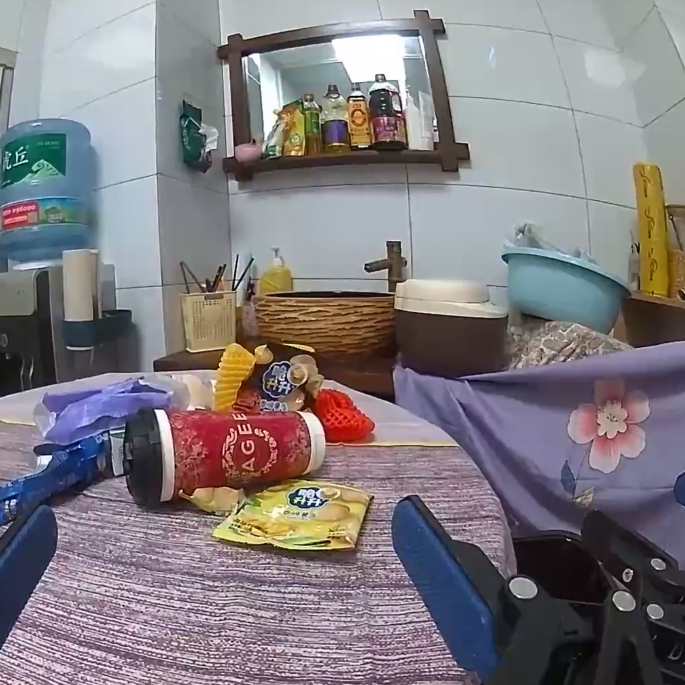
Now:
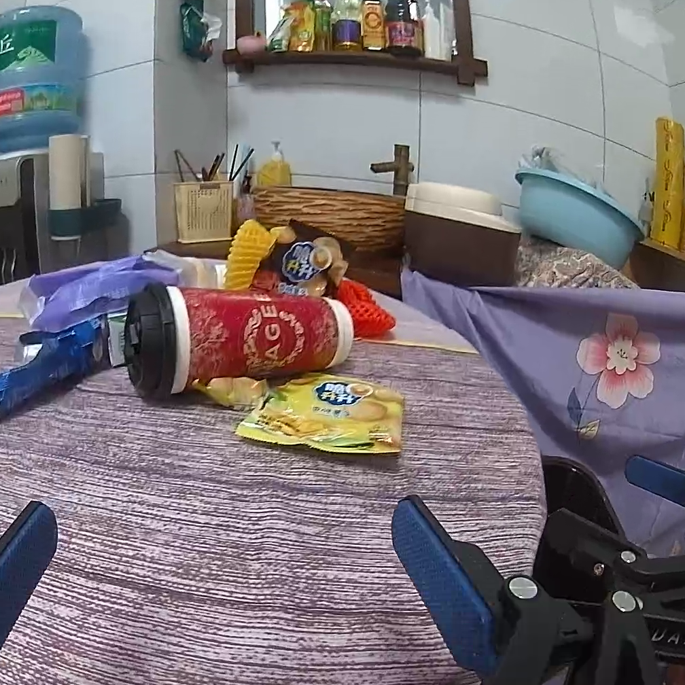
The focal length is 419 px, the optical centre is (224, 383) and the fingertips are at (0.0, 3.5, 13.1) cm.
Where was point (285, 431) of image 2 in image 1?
[254, 533]
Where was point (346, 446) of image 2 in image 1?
[305, 544]
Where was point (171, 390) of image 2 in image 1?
[160, 499]
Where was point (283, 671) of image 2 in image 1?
out of view
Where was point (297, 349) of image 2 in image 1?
[271, 461]
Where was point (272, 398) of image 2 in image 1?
[247, 505]
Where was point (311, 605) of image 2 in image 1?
[259, 673]
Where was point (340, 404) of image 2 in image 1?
[308, 507]
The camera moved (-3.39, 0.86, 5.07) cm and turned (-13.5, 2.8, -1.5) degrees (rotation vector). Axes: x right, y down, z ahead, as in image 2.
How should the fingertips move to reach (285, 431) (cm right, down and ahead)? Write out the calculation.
Match in image 1: (254, 533)
Lens distortion: small
Without the rotation = (254, 533) rotated by (13.5, -2.8, 1.5) degrees = (230, 429)
Shift in x = 230 - 285 = -55 px
Pixels from centre = 230 - 224 = 6 px
Depth = (focal length * move right - pixels from centre * move ahead) / shift = (419 * (-3.39) - 6 * 5.07) / (-55) = (-1420.41 - 30.42) / (-55) = -1450.83 / (-55) = 26.4 cm
Right of the camera = (x - centre x) * depth / focal length = (285 - 224) * 26.4 / 419 = 3.8 cm
Down from the camera = (y - centre y) * depth / focal length = (431 - 383) * 26.4 / 419 = 3.0 cm
Offset = (right, down, depth) - fingertips = (3.8, 3.0, 26.4) - (0.0, 3.5, 13.1) = (3.8, -0.5, 13.3) cm
Would closing now pinch that exact spot? no
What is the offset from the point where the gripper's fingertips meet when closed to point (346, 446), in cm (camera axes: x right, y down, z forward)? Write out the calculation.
Match in image 1: (305, 544)
Lens distortion: small
Without the rotation = (305, 544) rotated by (13.5, -2.8, 1.5) degrees = (277, 439)
Shift in x = 277 - 346 = -69 px
Pixels from centre = 277 - 224 = 53 px
Depth = (focal length * move right - pixels from centre * move ahead) / shift = (419 * (-3.39) - 53 * 5.07) / (-69) = (-1420.41 - 268.71) / (-69) = -1689.12 / (-69) = 24.5 cm
Right of the camera ≈ 7.4 cm
Down from the camera ≈ 3.9 cm
Offset = (right, down, depth) - fingertips = (7.4, 3.9, 24.5) - (0.0, 3.5, 13.1) = (7.4, 0.4, 11.4) cm
Would closing now pinch that exact spot? no
